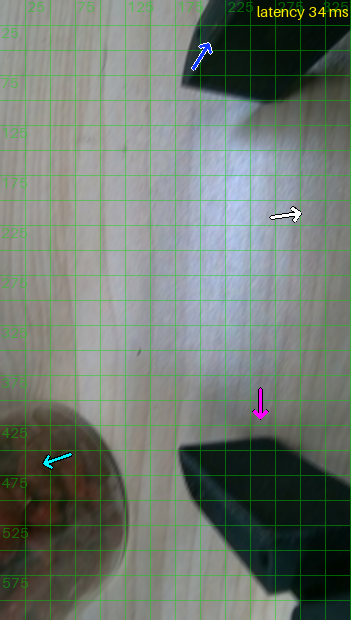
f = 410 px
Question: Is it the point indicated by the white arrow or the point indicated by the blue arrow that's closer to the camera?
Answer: The point indicated by the blue arrow

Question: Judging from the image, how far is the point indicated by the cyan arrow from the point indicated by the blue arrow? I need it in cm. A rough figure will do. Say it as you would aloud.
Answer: Thirteen centimetres

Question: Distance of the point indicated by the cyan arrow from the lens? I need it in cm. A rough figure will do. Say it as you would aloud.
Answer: Thirteen centimetres

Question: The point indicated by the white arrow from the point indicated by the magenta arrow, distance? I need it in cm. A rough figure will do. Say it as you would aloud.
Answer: Six centimetres

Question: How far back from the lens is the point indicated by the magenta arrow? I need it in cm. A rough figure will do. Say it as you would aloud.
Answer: Thirteen centimetres

